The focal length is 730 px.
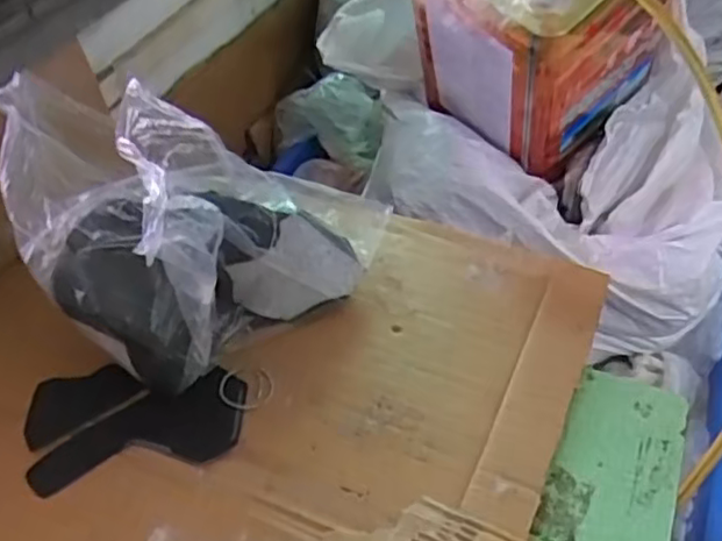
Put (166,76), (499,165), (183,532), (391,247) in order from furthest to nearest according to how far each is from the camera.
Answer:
(166,76), (499,165), (391,247), (183,532)

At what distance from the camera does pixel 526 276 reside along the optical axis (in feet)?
2.496

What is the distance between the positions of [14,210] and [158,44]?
1.684 ft

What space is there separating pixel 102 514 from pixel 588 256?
0.597 meters

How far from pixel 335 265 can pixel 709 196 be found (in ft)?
1.645

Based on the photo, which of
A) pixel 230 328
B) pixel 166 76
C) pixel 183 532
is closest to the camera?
pixel 183 532

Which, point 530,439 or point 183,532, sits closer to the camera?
point 183,532

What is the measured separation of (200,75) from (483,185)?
20.37 inches

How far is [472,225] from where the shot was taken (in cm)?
92.5

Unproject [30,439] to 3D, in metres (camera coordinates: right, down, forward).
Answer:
(-0.287, 0.147, 0.638)

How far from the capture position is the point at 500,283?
0.754m

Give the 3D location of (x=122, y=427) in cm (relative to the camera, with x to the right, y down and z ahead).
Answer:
(-20.8, 13.7, 64.0)

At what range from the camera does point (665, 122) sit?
0.977m

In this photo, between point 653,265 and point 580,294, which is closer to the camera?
point 580,294

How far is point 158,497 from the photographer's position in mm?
590

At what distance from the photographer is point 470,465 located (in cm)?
60.9

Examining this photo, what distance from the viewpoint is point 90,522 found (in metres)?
0.578

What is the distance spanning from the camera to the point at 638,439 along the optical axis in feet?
2.099

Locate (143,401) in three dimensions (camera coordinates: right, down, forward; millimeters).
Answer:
(-196, 118, 658)

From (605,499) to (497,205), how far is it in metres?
0.407

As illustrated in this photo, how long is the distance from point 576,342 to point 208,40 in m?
0.758

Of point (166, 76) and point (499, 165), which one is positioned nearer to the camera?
point (499, 165)

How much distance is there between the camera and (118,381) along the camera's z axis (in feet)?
2.212
